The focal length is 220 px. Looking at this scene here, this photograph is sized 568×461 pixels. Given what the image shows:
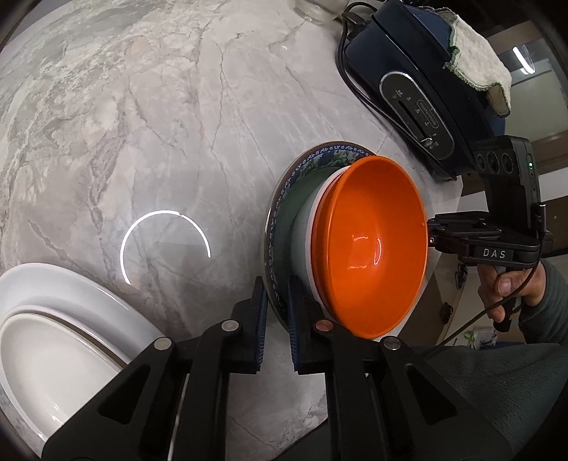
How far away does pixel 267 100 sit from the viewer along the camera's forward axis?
0.189 meters

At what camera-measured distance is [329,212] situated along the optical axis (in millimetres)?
98

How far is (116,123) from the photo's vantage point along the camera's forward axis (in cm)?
12.6

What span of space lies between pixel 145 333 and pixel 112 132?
148 mm

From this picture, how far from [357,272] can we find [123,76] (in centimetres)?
26.9

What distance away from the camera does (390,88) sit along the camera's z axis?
0.225 metres

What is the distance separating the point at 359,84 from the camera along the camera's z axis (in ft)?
0.876

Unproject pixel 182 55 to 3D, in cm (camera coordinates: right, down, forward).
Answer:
(-9.6, -17.5, 15.6)

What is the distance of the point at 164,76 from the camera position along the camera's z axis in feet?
0.480

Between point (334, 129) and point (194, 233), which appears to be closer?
point (194, 233)

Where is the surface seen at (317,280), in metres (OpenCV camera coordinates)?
(0.019, 0.025, 0.102)

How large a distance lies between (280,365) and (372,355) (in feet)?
0.392

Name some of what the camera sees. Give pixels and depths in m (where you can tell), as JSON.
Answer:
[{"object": "blue-patterned plate", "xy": [284, 199], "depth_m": 0.123}, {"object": "cloth", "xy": [479, 60]}, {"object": "white bowl", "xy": [305, 245], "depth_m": 0.109}, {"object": "orange bowl", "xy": [373, 248], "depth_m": 0.163}, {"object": "dark blue appliance", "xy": [408, 71], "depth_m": 0.192}, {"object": "white oval dish", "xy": [54, 316]}]

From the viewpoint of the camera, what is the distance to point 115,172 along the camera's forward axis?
0.124 m

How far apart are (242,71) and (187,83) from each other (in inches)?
2.40

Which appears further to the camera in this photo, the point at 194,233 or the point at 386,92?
the point at 386,92

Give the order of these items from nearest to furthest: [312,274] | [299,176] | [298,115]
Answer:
1. [312,274]
2. [299,176]
3. [298,115]

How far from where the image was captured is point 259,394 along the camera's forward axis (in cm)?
14.6
